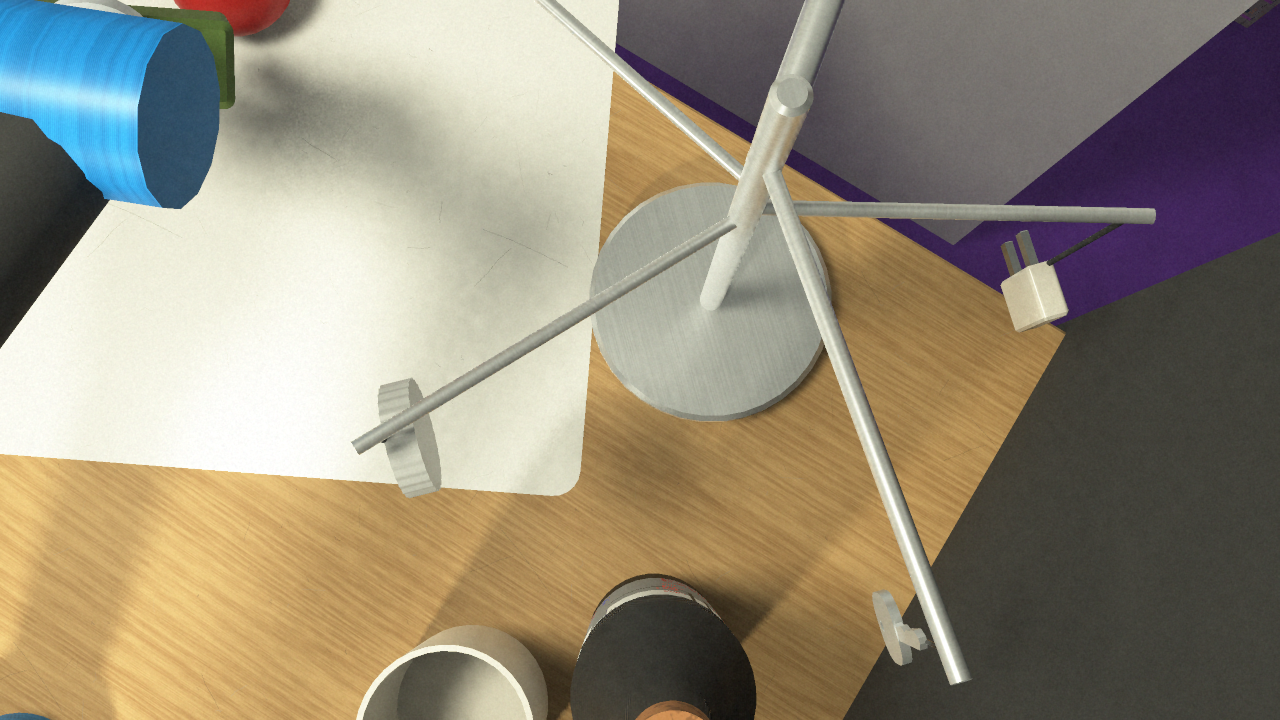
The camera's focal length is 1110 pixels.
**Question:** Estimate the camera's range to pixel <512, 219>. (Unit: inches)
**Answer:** 26.3

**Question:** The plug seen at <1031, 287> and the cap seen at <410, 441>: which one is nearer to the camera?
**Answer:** cap

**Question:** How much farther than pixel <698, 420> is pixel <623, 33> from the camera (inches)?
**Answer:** 33.4

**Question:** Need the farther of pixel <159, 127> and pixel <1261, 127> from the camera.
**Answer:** pixel <1261, 127>

